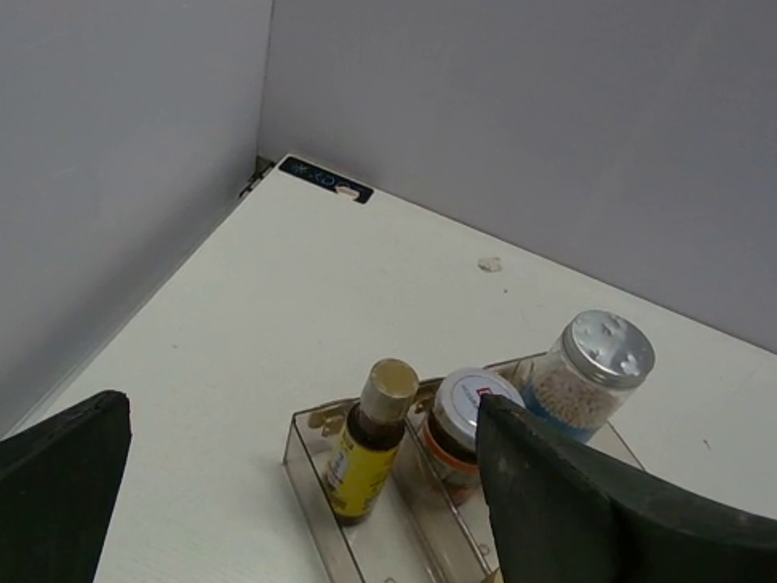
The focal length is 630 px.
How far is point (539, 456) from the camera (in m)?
0.105
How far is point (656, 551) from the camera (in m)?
0.068
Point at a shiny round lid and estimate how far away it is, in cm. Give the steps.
Pixel: (609, 350)
Opposite edges: (572, 322), (645, 377)
Apparent span = √((645 − 572)² + (377 − 322)²) = 91 px
Real span ≈ 5.5 cm
Distance = focal length × real span / apparent span = 630 × 5.5 / 91 = 38.1 cm
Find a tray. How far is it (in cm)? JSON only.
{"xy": [424, 547], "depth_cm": 45.3}
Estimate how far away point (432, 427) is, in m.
0.430
